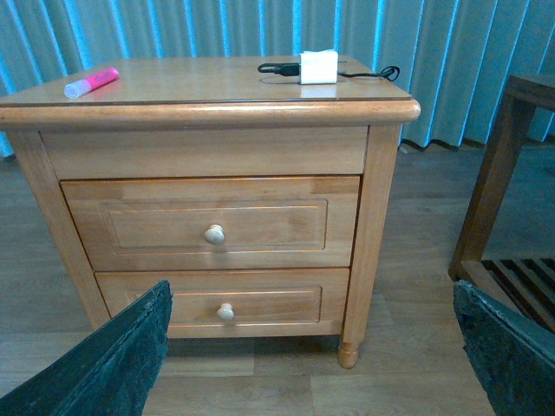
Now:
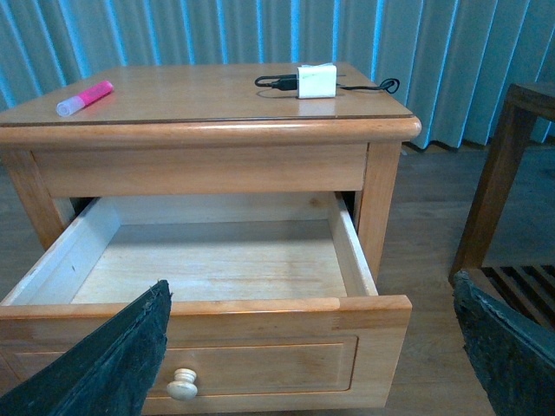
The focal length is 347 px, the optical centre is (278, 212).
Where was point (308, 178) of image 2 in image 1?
[309, 160]
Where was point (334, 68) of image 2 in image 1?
[335, 54]
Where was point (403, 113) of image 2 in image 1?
[403, 96]
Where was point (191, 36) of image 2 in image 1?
[193, 34]
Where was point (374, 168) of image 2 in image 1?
[374, 151]
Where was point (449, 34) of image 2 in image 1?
[450, 32]
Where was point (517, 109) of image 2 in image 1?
[515, 101]
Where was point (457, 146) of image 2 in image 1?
[457, 144]
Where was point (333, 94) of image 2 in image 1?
[334, 81]
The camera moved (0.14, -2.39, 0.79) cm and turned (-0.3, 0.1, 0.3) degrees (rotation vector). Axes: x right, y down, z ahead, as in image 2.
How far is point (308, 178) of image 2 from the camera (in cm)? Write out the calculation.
Same point in image 1: (309, 160)
Lens distortion: small
With the camera's turn undone = (309, 160) rotated by (0.3, -0.1, -0.3) degrees = (308, 158)
Parallax in y = 158 - 178 = -20 px
Pixels from centre = 158 - 212 = -54 px
Depth = (focal length * move down - pixels from centre * move ahead) / parallax = (347 * (-2.39) - (-54) * 0.79) / (-20) = (-829.33 - (-42.66)) / (-20) = -786.67 / (-20) = 39.3 cm
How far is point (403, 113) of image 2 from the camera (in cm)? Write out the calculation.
Same point in image 1: (403, 96)
Lens distortion: small
With the camera's turn undone = (403, 96) rotated by (0.3, -0.1, -0.3) degrees = (402, 93)
Parallax in y = 93 - 113 = -20 px
Pixels from centre = 93 - 212 = -119 px
Depth = (focal length * move down - pixels from centre * move ahead) / parallax = (347 * (-2.39) - (-119) * 0.79) / (-20) = (-829.33 - (-94.01)) / (-20) = -735.32 / (-20) = 36.8 cm
